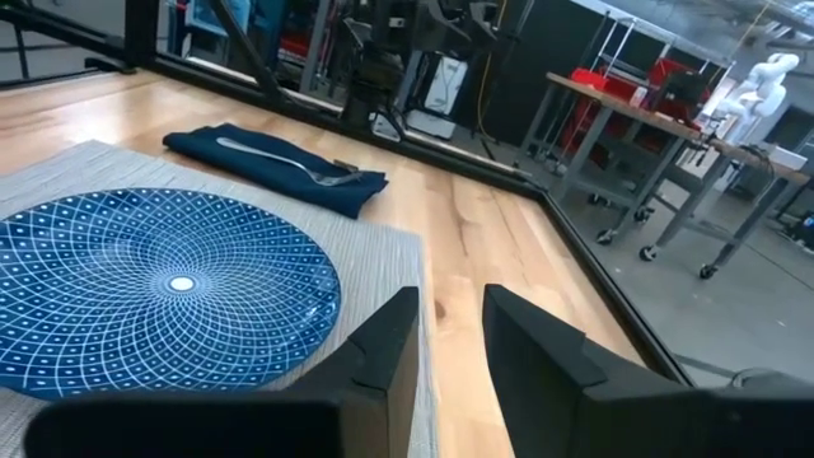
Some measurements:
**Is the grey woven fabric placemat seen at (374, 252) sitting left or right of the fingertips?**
Left.

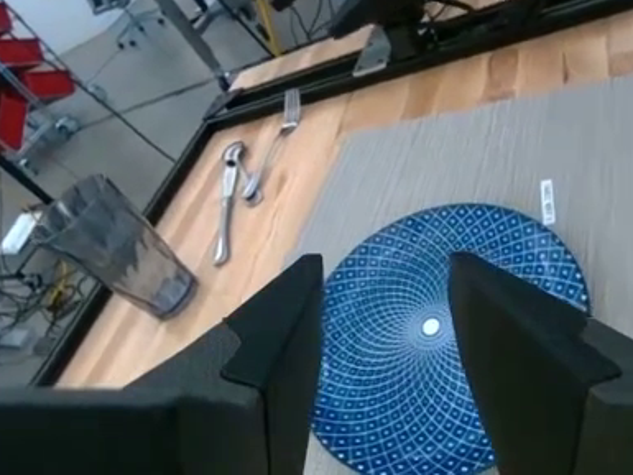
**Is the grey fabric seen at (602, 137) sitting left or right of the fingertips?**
Right.

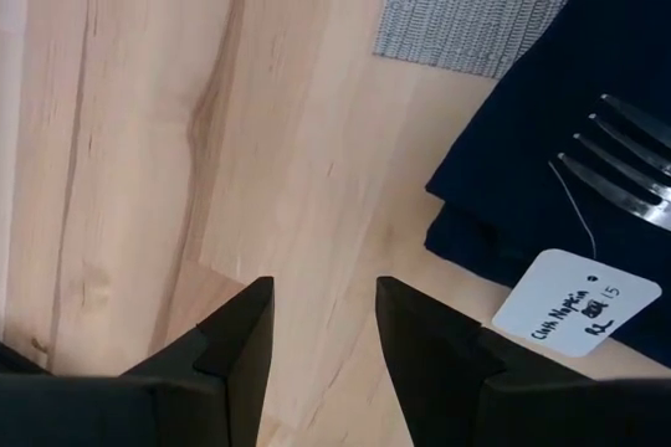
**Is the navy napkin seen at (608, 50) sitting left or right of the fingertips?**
Right.

